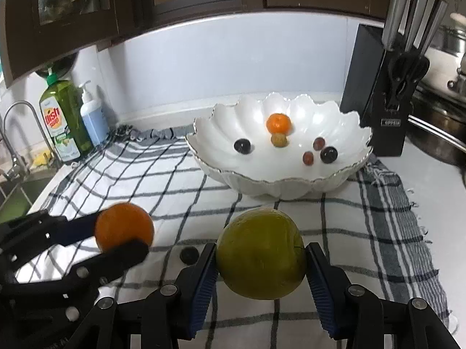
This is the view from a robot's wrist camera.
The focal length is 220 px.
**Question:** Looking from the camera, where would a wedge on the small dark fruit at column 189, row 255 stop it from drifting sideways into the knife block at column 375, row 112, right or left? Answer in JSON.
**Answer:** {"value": "right"}

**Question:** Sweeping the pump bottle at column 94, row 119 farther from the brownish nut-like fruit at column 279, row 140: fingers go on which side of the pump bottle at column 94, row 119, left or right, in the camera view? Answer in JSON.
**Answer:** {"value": "right"}

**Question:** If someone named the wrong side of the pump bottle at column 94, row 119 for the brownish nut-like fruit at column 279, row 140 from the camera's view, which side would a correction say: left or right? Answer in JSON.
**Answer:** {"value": "right"}

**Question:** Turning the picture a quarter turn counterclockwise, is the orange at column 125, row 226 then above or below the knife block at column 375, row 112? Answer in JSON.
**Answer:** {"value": "below"}

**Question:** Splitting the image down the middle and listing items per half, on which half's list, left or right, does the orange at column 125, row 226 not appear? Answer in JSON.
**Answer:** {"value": "right"}

